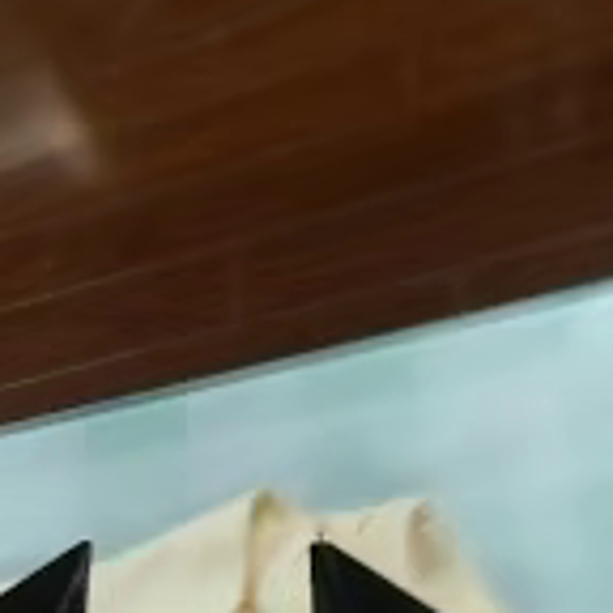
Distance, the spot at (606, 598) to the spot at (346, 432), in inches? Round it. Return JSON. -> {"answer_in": 3}
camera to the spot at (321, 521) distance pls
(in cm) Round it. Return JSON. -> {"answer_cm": 30}
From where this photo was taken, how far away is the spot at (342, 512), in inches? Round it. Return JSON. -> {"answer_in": 12}
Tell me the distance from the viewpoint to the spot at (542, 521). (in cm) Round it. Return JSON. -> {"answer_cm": 28}
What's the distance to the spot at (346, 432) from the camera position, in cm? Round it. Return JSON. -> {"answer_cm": 31}
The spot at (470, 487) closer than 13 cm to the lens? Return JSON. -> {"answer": false}
